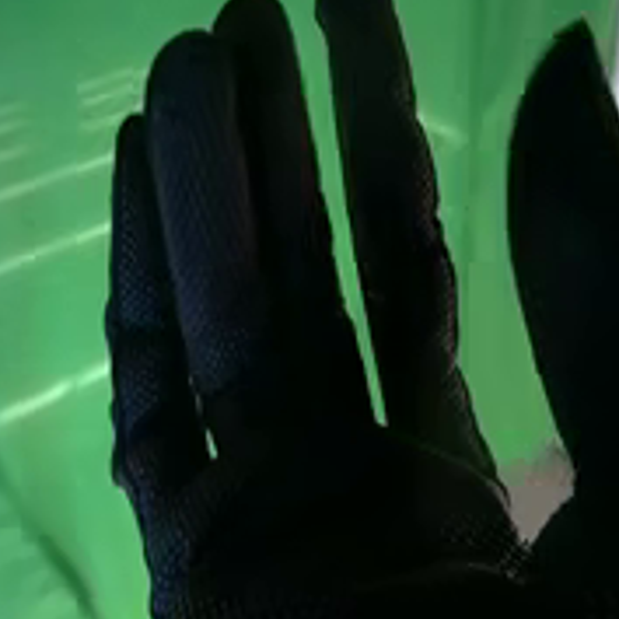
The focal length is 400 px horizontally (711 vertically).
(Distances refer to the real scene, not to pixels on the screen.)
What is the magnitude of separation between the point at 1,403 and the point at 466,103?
105.5 centimetres

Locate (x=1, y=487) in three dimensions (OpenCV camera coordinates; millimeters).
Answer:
(-635, 207, 799)

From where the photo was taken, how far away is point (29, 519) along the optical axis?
83.6 cm

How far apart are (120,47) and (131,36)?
2.1 cm

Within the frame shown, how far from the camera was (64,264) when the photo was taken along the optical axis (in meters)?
0.74

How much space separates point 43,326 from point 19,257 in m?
0.09

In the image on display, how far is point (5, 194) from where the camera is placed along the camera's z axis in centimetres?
68.5

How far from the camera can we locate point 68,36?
650 millimetres

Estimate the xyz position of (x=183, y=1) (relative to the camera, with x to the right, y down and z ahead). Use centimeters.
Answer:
(-22.0, -30.2, 68.7)

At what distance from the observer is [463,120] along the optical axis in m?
0.93

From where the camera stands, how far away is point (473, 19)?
2.869 feet

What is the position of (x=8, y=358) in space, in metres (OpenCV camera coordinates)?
(-0.584, 0.054, 0.754)

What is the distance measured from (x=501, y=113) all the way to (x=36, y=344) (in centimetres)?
105.0

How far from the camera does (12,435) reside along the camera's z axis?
2.583 feet

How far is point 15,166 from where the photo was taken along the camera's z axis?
26.78 inches

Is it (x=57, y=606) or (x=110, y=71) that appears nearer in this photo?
(x=110, y=71)

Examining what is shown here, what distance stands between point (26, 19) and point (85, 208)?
19.1cm

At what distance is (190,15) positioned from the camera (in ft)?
2.28

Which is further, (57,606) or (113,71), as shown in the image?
(57,606)

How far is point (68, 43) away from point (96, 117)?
7.6 centimetres
